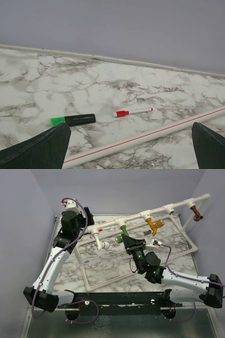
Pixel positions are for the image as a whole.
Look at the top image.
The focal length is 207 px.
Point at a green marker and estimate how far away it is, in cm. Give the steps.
Pixel: (72, 120)
Endpoints: (50, 123), (95, 118)
Size in pixels = √((95 − 50)² + (123 − 118)²) = 45 px
True size ≈ 10.4 cm
Depth = focal length × true size / size in pixels = 207 × 10.4 / 45 = 47.8 cm
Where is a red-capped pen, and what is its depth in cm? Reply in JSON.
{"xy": [134, 111], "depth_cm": 56.1}
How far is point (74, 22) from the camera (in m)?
0.527
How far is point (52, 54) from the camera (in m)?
0.594
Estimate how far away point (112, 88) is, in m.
0.586
